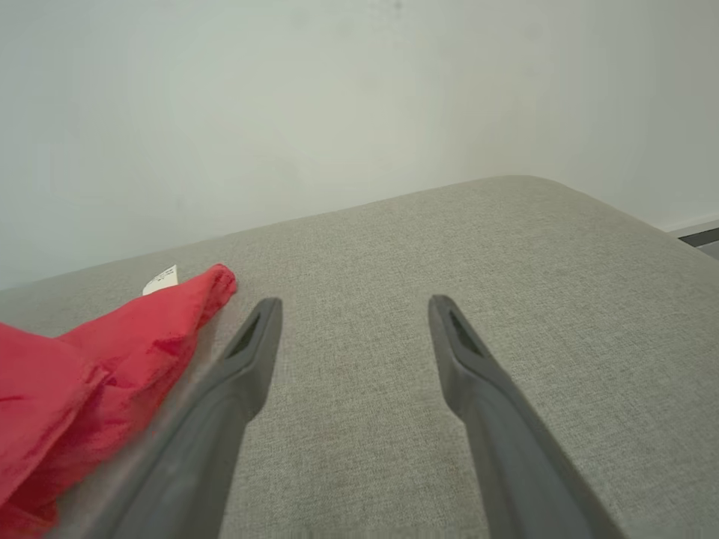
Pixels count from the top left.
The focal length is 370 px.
The estimated depth of the crumpled red fabric garment near column 38, row 396 from the camera is 17 centimetres.
The depth of the spot at column 38, row 326 is 30 centimetres.
The extra depth of the spot at column 206, row 93 over the spot at column 687, row 332 is 33 centimetres.
